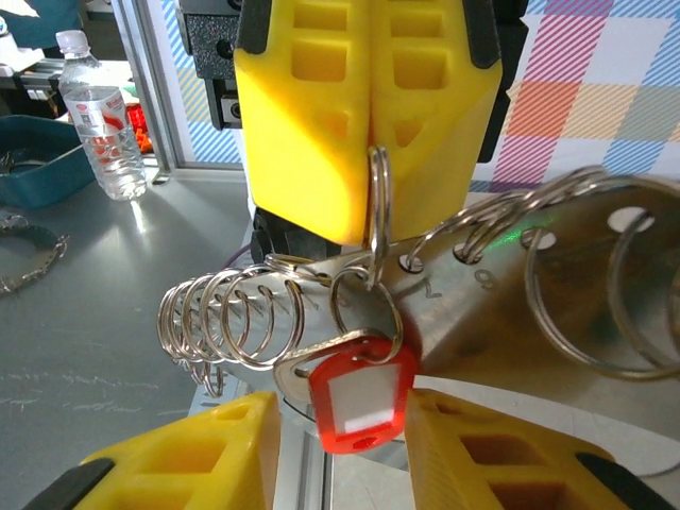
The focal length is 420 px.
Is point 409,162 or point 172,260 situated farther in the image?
point 172,260

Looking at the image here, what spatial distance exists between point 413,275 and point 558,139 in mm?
715

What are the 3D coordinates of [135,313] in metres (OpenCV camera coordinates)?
(-0.228, 0.066, 0.475)

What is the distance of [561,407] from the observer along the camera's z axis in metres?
0.40

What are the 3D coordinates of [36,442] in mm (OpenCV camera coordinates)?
(-262, 163, 363)

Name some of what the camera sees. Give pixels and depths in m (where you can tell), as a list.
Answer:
- key (361, 389): 0.095 m
- plate (551, 309)

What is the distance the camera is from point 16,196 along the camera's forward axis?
0.59 m

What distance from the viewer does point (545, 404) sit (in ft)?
1.32

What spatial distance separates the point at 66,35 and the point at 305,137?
59.7 centimetres

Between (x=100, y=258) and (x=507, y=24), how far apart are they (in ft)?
1.82

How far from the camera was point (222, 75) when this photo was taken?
133 millimetres

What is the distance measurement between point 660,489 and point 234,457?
1.427ft

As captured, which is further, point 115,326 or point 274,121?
point 115,326

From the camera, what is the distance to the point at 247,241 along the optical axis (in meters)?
0.57

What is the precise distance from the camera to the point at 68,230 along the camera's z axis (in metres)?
0.58

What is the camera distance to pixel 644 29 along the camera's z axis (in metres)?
0.57

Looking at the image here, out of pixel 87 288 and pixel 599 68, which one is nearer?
pixel 87 288

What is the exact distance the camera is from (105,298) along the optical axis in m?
0.49
